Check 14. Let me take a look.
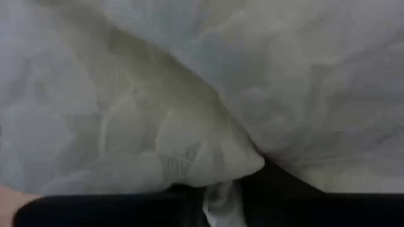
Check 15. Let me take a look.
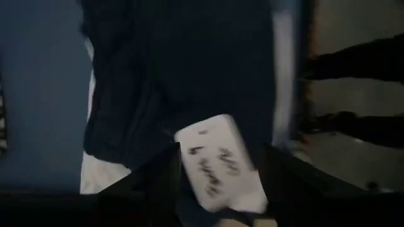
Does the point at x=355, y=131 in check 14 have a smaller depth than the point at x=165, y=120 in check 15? yes
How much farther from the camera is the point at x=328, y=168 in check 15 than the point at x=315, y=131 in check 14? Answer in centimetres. 110.3 centimeters
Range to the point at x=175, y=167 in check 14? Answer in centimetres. 6.9 centimeters
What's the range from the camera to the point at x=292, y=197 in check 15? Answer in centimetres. 7.1 centimeters
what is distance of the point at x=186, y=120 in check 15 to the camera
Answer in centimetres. 30.1 centimeters
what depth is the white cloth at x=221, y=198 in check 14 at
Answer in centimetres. 8.2 centimeters
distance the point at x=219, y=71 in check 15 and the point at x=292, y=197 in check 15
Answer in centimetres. 25.7 centimeters
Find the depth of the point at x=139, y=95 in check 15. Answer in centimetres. 29.3 centimeters
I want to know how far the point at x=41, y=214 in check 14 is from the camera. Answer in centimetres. 3.5 centimeters
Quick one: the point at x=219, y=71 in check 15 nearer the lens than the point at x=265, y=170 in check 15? no
